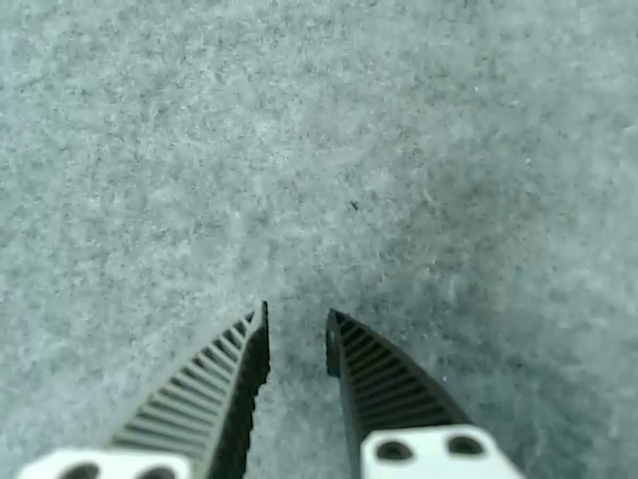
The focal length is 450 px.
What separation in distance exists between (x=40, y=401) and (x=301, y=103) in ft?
0.413

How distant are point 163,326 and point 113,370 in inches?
0.76

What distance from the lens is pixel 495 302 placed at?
0.449 feet

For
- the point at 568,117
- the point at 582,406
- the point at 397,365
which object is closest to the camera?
the point at 397,365

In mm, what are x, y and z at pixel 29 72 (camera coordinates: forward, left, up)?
(169, 104, 61)

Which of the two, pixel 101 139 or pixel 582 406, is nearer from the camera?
pixel 582 406

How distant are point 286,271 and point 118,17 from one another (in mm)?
119

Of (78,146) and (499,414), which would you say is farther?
(78,146)

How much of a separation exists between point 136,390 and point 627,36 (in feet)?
0.660

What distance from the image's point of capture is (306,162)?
153mm

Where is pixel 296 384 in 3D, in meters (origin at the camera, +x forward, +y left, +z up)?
(0.133, 0.004, -0.044)

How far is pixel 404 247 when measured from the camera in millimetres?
143

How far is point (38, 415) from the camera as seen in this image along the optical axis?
136mm

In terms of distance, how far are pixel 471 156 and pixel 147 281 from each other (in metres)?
0.113

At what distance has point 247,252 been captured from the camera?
0.145 metres

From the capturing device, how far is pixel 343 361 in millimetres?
104

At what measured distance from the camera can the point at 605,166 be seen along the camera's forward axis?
0.146 meters

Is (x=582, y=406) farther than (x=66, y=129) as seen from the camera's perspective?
No

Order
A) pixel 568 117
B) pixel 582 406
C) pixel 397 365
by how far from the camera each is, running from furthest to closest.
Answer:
pixel 568 117, pixel 582 406, pixel 397 365

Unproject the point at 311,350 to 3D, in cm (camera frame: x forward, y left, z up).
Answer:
(13.6, -0.1, -3.5)

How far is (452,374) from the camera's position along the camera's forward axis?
0.433 ft

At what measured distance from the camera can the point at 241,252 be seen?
5.72 inches

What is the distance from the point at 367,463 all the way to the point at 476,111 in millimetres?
123
